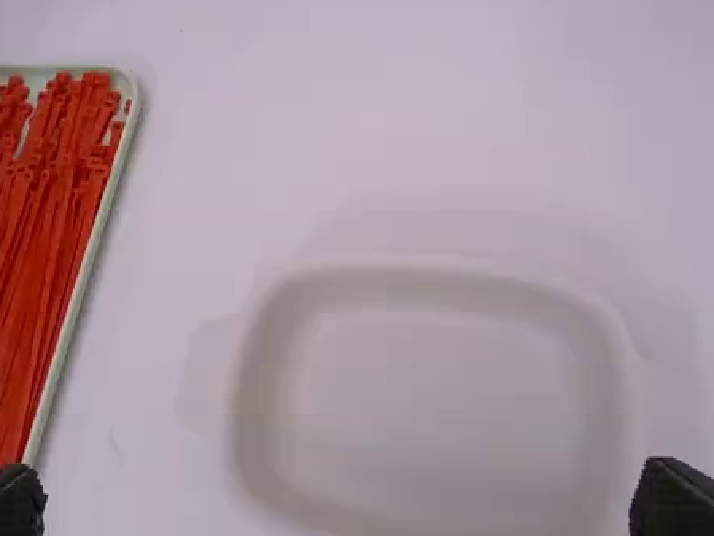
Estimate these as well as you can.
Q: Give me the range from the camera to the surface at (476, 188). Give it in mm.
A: Somewhere near 366mm.
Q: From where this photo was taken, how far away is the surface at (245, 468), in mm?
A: It's roughly 307mm from the lens.
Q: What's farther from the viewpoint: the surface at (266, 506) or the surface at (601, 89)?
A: I'd go with the surface at (601, 89).
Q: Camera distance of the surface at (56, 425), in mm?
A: It's roughly 360mm from the lens.
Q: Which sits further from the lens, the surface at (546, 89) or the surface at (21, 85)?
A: The more distant is the surface at (21, 85).
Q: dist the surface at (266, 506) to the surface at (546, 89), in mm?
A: About 287mm apart.
